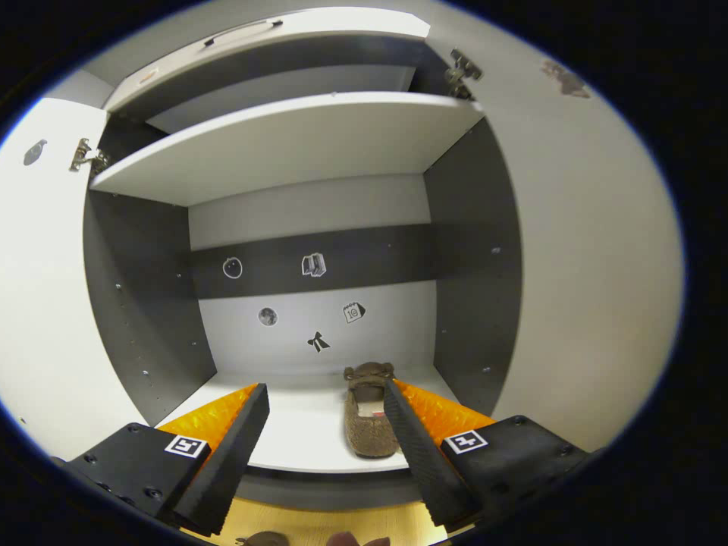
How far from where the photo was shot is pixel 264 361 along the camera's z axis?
18.58 inches

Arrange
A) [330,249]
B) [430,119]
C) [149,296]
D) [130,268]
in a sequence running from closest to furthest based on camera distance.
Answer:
[430,119] → [130,268] → [149,296] → [330,249]

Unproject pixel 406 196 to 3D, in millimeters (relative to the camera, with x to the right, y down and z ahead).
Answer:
(90, -172, 463)

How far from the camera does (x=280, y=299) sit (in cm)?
46.4

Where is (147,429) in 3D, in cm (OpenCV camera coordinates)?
(-8.3, 7.3, 4.7)

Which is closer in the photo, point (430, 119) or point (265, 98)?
point (430, 119)

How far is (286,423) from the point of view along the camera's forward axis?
0.993ft

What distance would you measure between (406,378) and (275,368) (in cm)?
28.4

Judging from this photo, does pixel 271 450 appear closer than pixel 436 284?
Yes

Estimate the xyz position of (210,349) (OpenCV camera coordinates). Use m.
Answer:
(-0.353, 0.207, 0.459)

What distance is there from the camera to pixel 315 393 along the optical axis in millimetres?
406

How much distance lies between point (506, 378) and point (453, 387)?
0.196 meters

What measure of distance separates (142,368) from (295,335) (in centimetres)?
31.3

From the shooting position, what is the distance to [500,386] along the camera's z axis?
0.680 feet

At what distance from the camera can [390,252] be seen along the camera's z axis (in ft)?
1.548

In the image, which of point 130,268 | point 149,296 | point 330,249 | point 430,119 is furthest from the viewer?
point 330,249

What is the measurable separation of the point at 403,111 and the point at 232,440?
30.3 cm

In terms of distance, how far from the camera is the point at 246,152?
0.235 meters

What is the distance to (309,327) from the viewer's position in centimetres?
47.3

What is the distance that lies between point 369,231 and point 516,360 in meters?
0.361

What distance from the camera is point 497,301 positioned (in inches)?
9.40

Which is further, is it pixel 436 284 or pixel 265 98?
pixel 436 284

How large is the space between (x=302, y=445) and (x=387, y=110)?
1.538ft
